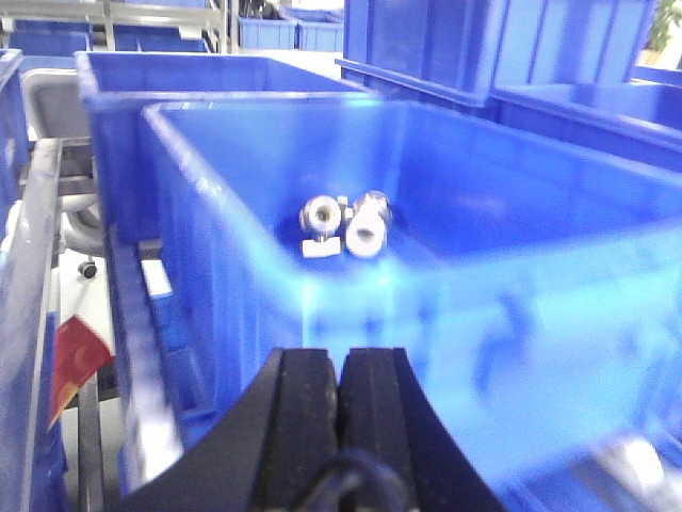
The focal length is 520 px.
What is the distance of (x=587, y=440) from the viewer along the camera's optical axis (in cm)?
33.5

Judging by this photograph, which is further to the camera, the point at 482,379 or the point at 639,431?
the point at 639,431

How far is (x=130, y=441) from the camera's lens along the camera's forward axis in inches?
14.62

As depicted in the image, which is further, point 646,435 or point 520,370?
point 646,435

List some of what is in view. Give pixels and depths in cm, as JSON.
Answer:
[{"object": "blue box", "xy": [213, 289], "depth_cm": 34.3}, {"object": "valve", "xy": [366, 236], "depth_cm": 56.1}]

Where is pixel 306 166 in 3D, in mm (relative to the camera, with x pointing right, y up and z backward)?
(-25, 77, -619)

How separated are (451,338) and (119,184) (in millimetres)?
477

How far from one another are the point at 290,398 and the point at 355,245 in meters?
0.480

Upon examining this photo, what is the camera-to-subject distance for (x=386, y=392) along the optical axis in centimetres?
9.7

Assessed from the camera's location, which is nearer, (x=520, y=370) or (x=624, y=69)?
(x=520, y=370)

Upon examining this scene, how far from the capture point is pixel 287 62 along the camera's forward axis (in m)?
0.889

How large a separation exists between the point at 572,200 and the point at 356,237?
0.709 ft

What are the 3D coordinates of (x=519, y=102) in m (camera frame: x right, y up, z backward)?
(0.245, 0.166, -0.675)

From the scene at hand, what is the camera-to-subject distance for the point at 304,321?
20.6cm

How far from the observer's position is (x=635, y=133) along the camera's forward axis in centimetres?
52.1

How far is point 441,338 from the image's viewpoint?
0.234 meters

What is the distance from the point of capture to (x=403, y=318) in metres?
0.221

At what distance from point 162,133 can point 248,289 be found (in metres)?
0.233
